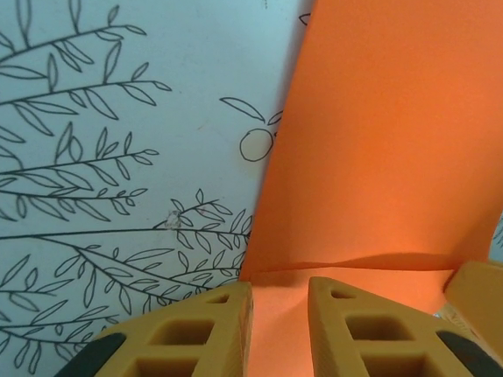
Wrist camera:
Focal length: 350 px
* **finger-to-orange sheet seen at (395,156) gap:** 5 cm
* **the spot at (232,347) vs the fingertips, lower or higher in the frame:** lower
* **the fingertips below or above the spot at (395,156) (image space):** below
